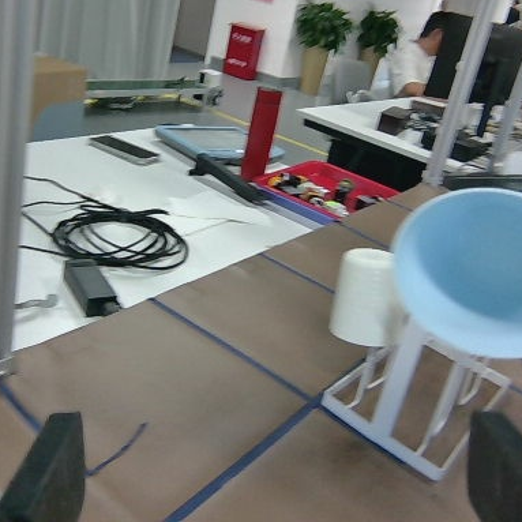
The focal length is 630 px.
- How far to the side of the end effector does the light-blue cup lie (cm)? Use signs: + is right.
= 13.2
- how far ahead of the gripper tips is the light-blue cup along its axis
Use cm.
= 19.0
